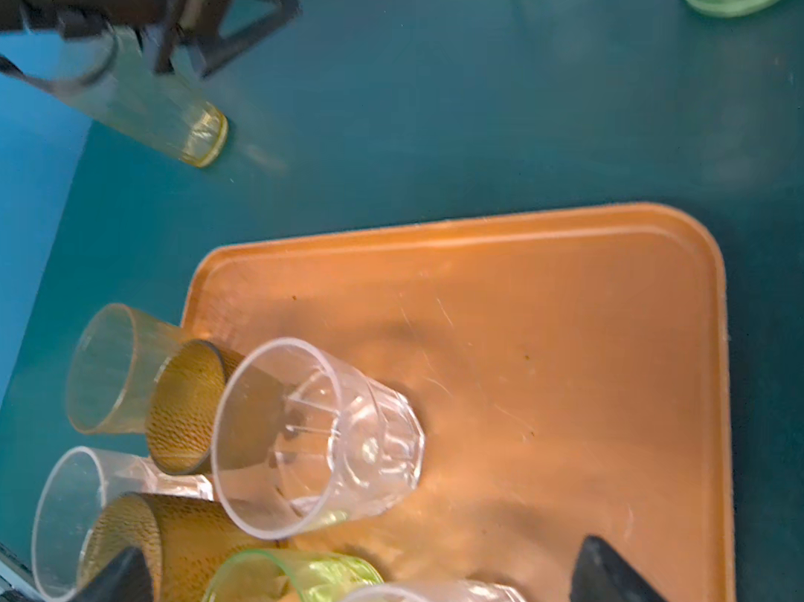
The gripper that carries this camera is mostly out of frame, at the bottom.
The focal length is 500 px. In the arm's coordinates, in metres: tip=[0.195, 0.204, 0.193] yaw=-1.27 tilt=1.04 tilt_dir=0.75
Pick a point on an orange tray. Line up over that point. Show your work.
Orange tray: pixel (545, 325)
Going straight down, the gripper lands at: (579, 542)
Error right in the image ≈ 0.002 m
Error up in the image ≈ 0.097 m
Image right, in the arm's axes = (cos(yaw), sin(yaw)) = (cos(-1.27), sin(-1.27)) = (0.296, -0.955)
Image up, in the arm's axes = (-sin(yaw), cos(yaw)) = (0.955, 0.296)
Move = error right × image right + error up × image up = 0.002 × (0.296, -0.955) + 0.097 × (0.955, 0.296) = (0.093, 0.027) m
New position = tip + move = (0.195, 0.204) + (0.093, 0.027) = (0.288, 0.231) m
Distance to move = √(0.093² + 0.027²) = 0.097 m
Already lined up (within 0.02 m)? 0.097 ≥ 0.02, so no
